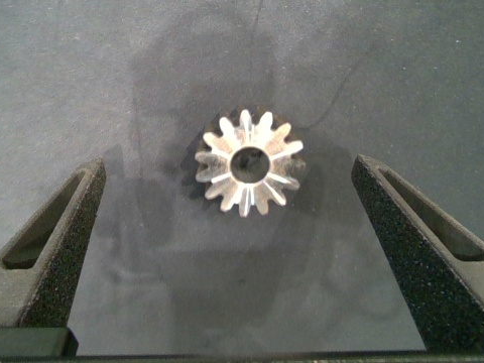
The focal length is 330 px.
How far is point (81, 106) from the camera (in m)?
0.144
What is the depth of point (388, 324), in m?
0.175
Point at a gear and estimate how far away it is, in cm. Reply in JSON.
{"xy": [248, 161], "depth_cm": 13.1}
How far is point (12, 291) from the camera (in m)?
0.070
